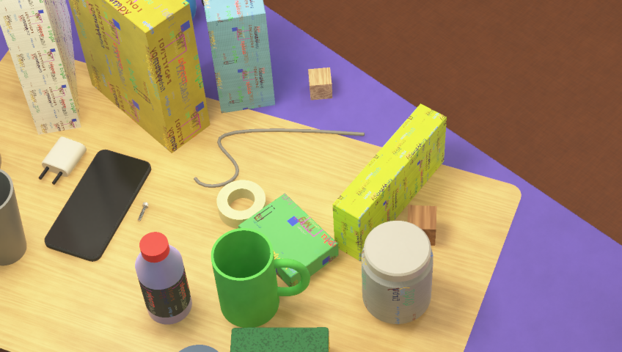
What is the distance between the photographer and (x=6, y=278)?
4.702 feet

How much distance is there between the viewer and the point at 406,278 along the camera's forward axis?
1.30m

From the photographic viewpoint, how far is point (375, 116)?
1553mm

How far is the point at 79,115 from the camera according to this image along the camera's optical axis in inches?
61.67

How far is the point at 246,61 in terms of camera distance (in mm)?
1499

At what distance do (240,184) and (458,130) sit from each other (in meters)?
1.00

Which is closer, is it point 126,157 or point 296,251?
point 296,251

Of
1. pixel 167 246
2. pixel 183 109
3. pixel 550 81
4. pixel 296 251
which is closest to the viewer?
pixel 167 246

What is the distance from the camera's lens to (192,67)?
4.789ft

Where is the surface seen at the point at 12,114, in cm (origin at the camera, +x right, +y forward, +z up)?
(-37.5, 158.2, 7.8)

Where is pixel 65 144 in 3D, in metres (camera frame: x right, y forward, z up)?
(-0.298, 1.527, 0.039)

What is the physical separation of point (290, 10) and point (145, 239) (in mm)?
1369

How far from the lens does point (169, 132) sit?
1501 millimetres

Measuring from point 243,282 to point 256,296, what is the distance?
34 mm

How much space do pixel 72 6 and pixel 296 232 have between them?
14.98 inches

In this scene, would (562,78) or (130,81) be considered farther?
(562,78)

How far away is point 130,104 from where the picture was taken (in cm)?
153.6
